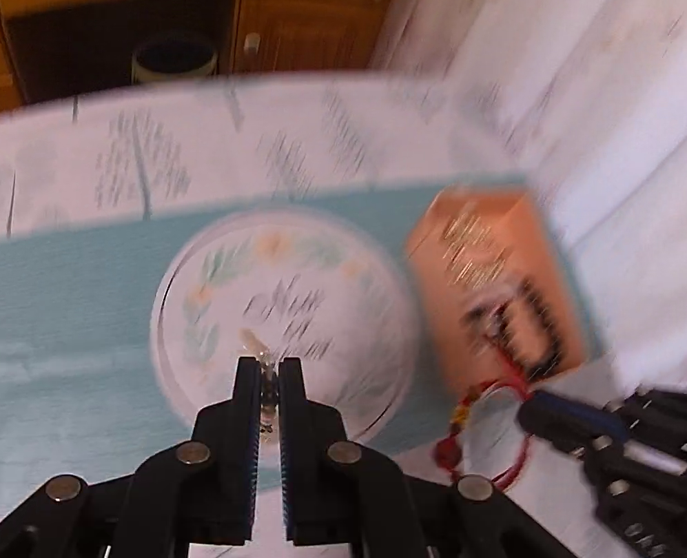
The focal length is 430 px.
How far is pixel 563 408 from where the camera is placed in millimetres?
195

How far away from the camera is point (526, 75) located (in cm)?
59.6

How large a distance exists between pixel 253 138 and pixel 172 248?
0.466 feet

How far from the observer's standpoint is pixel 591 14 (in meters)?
0.435

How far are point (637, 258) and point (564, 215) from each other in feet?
0.628

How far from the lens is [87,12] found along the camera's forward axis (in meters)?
0.591

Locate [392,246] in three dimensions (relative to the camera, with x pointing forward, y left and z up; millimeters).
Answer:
(380, -44, 29)

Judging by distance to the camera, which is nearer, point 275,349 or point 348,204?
point 275,349

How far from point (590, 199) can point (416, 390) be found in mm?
445

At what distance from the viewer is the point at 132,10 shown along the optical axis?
2.080 ft

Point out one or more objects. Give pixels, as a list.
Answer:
- pearl necklace (259,351)

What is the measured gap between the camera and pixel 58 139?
1.069 feet

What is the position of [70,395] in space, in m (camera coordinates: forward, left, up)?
(0.249, 0.191, -0.088)

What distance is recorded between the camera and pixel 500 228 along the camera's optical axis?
1.399 feet

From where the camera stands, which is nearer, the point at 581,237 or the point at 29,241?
the point at 29,241

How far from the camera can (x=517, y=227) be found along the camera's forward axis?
419 millimetres

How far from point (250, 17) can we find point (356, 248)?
0.674 m

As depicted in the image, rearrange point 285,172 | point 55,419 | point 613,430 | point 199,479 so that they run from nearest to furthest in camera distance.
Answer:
point 199,479 → point 613,430 → point 55,419 → point 285,172
